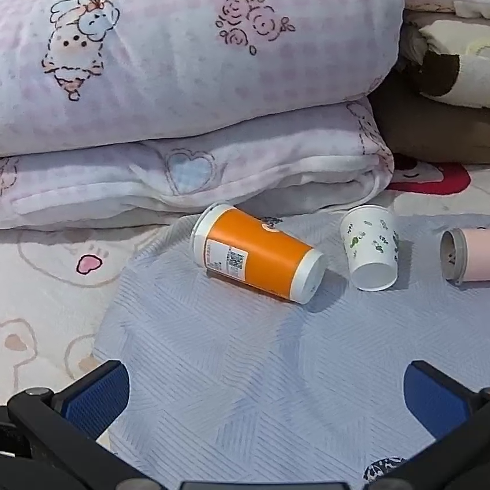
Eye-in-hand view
<question>Quick check: width of the orange paper cup (cm)? Format: JSON</question>
<answer>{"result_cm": 6.6}</answer>
<question>Longest visible extent of the orange paper cup (cm)? Format: JSON</question>
<answer>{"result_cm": 14.8}</answer>
<question>Please tell me the depth of the pale blue cloth as seen from the camera. (in cm) Format: JSON</question>
<answer>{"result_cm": 40.0}</answer>
